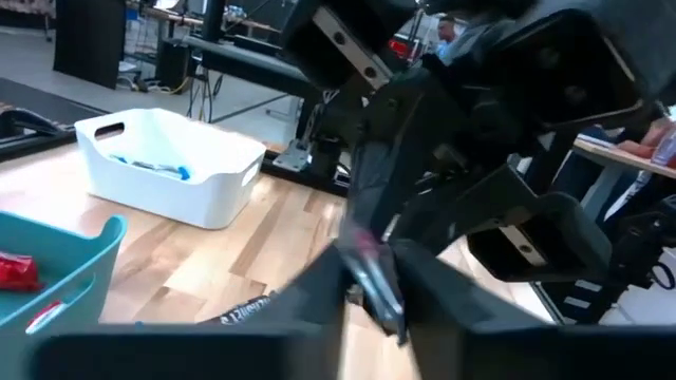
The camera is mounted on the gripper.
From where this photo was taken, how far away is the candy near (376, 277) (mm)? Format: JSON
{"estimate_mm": 87}

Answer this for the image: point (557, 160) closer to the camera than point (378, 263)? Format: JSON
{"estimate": false}

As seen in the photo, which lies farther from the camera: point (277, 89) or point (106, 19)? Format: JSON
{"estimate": "point (106, 19)"}

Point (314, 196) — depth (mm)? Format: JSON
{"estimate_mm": 581}

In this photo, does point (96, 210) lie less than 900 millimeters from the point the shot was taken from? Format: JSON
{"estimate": true}

